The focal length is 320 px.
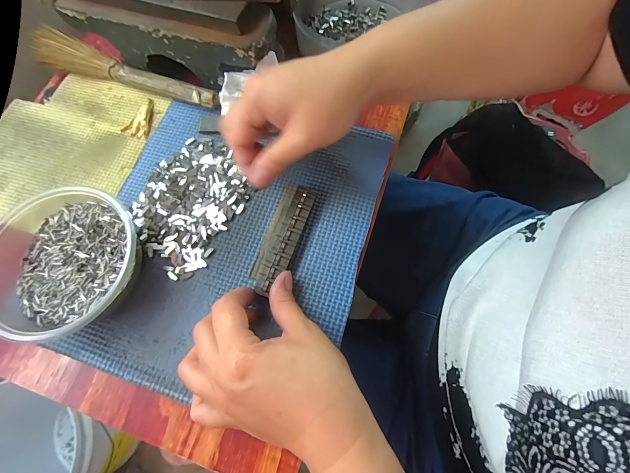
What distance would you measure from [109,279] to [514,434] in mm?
293

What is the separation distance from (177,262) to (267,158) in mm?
118

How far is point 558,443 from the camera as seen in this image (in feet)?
0.51

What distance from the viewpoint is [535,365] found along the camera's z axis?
0.607ft

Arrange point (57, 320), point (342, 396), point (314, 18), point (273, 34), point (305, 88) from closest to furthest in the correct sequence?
point (342, 396)
point (305, 88)
point (57, 320)
point (273, 34)
point (314, 18)

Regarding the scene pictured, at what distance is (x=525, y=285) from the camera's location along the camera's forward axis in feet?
0.85

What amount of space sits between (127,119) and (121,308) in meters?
0.20

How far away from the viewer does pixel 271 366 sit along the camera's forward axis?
0.593ft

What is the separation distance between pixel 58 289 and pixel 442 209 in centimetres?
39.2

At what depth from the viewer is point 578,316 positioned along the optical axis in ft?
0.58

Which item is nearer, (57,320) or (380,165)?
(57,320)

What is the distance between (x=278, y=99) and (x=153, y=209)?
5.93 inches

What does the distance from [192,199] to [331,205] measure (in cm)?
12.4

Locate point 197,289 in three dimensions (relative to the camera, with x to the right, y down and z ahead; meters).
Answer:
(-0.097, 0.044, 0.261)

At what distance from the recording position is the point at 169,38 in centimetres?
28.4

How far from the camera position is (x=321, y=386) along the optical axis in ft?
0.59

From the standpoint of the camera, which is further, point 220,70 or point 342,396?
point 220,70

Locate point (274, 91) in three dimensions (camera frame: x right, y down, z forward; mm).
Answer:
(-26, -95, 207)

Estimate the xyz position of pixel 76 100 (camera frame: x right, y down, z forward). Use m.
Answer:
(-0.258, -0.147, 0.341)

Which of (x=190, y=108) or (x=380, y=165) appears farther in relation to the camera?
(x=190, y=108)

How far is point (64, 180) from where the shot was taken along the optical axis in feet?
1.00

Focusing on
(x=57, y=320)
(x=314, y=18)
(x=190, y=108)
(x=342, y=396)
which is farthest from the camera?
(x=314, y=18)

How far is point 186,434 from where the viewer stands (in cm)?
23.6
